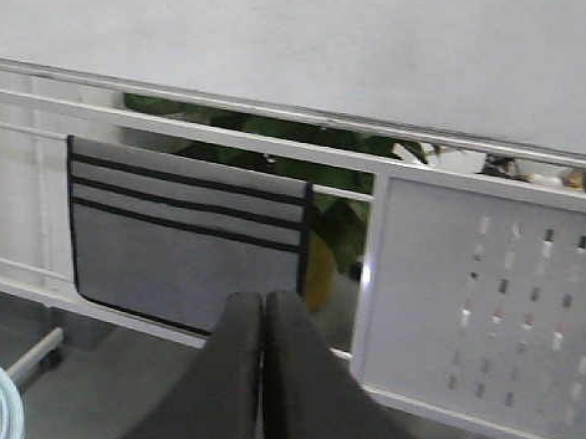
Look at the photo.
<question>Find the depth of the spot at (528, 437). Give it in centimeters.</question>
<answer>It's roughly 90.5 cm from the lens.</answer>
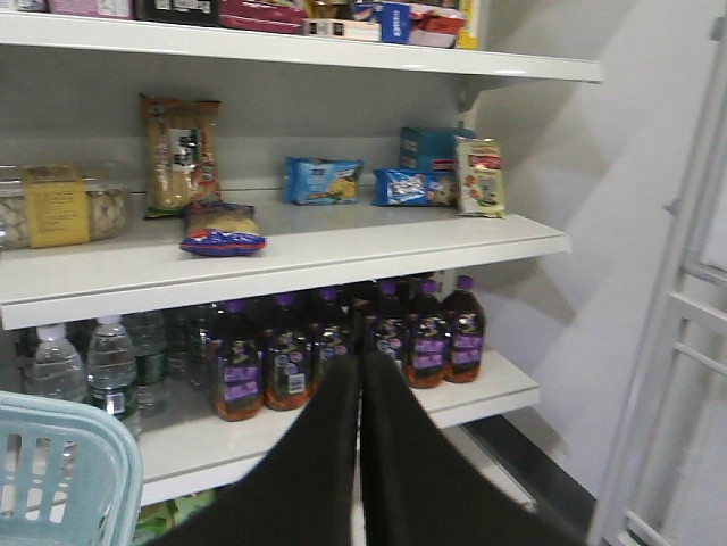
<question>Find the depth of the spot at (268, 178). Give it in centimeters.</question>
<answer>It's roughly 110.3 cm from the lens.</answer>
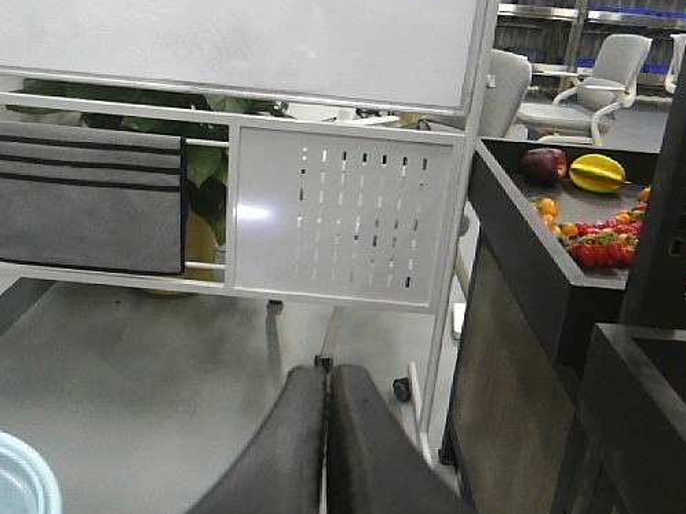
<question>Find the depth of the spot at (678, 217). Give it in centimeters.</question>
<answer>It's roughly 66.2 cm from the lens.</answer>
